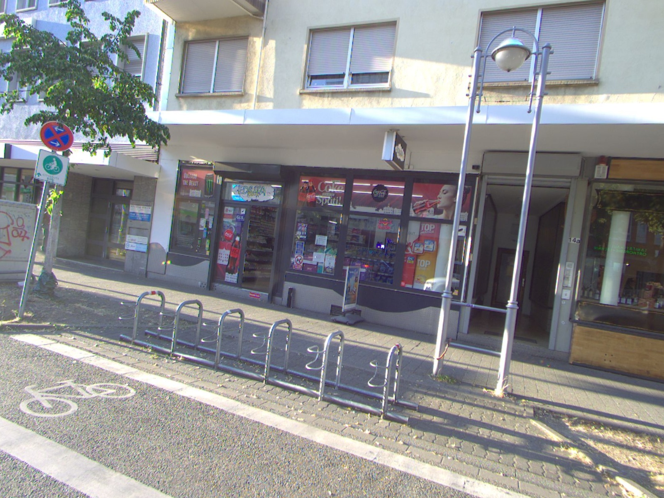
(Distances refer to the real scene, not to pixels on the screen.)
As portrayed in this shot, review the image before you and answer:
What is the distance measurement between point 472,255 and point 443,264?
597mm

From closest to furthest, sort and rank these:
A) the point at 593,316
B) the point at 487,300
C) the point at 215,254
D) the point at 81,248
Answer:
the point at 593,316, the point at 215,254, the point at 487,300, the point at 81,248

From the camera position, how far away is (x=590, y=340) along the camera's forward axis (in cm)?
711

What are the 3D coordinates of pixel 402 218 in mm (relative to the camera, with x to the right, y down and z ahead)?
(1505, -626, 8734)

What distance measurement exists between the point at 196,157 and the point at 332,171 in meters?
4.12

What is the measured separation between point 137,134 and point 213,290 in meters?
4.96

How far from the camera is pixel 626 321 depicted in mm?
6940

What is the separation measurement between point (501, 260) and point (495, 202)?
298 cm

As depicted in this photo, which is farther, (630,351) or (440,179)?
(440,179)

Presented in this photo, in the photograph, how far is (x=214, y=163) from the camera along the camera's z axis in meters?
10.5

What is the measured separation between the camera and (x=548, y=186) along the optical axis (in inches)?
300

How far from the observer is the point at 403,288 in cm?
868

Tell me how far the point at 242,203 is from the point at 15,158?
6986 millimetres

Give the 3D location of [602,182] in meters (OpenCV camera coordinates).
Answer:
(4.82, -1.14, 7.18)

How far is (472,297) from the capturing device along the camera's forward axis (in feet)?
26.5

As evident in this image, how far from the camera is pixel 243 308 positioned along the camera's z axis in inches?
353

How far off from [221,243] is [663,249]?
15636 millimetres

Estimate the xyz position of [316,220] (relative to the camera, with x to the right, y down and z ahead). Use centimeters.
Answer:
(-73, -134, 2027)

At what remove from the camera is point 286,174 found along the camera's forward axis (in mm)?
9910

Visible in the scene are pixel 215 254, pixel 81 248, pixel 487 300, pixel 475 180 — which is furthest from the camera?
pixel 81 248

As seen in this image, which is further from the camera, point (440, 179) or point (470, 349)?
point (440, 179)

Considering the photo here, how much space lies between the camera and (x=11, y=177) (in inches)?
600

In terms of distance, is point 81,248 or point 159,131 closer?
point 159,131
